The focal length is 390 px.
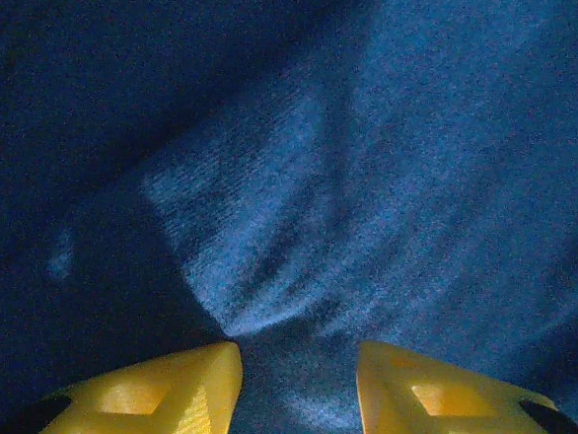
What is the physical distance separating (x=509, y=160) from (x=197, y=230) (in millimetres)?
84

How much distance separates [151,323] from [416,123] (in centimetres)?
7.2

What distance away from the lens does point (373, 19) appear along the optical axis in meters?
0.076

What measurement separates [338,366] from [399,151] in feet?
0.183

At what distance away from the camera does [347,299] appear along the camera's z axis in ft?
0.308

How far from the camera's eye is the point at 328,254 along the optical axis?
0.085 meters

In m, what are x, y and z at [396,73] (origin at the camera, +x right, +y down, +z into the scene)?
(0.023, -0.031, 0.082)

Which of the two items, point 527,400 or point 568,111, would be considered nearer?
point 527,400

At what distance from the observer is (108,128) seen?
6.6 centimetres

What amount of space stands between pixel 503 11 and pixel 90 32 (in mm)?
86

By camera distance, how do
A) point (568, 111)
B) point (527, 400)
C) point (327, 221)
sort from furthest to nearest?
point (568, 111) > point (327, 221) > point (527, 400)

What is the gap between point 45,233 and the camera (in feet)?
0.212

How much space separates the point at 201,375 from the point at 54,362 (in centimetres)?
2.8

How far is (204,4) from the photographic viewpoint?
0.216ft

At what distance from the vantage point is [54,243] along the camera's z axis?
6.5 centimetres

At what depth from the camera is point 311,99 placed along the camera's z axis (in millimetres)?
76

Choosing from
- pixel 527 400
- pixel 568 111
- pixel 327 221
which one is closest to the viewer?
pixel 527 400

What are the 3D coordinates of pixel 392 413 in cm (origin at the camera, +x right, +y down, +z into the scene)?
(1.7, 3.3, 6.3)

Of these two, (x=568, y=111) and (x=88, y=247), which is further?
(x=568, y=111)

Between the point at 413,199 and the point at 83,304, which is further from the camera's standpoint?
the point at 413,199

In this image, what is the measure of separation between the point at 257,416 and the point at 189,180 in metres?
0.064

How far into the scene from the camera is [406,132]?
0.287ft

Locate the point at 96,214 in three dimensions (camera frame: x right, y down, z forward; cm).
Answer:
(-3.3, 0.0, 6.6)
